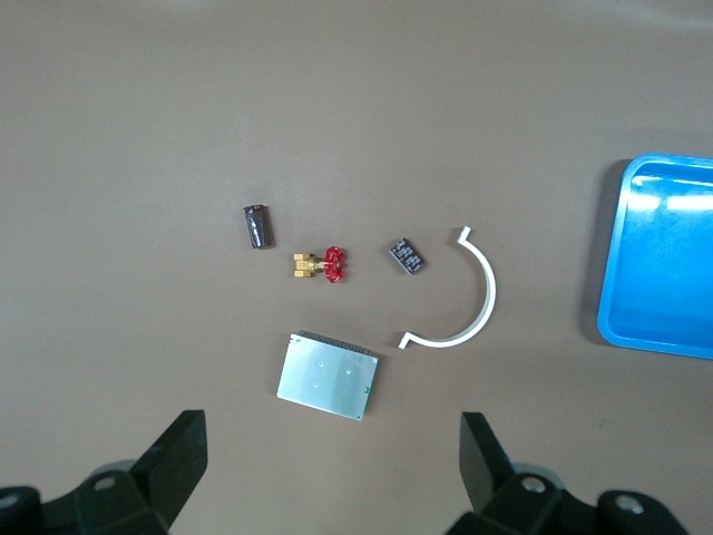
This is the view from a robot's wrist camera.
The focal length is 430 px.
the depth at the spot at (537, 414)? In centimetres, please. It's 64 cm away.
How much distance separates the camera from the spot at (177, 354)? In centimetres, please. About 68 cm from the camera.
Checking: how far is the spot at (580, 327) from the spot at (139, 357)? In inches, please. Approximately 27 in.
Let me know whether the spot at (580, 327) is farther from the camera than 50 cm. yes
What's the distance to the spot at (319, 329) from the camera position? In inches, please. 26 in, roughly.
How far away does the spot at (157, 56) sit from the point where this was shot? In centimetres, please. I'd say 64 cm.
